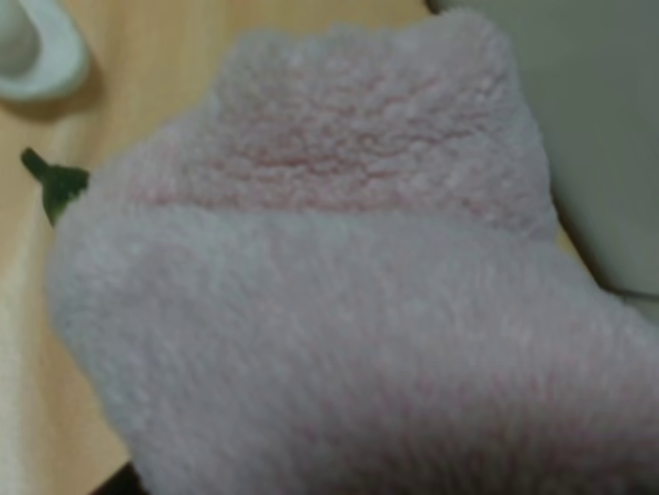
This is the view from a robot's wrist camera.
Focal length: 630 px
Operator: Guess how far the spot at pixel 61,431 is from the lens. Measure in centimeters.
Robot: 28.2cm
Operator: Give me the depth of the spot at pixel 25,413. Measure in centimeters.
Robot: 27.9cm
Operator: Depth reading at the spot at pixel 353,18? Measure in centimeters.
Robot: 32.8cm
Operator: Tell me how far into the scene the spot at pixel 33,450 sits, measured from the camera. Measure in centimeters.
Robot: 27.9cm
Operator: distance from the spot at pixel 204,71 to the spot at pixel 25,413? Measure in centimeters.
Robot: 17.6cm
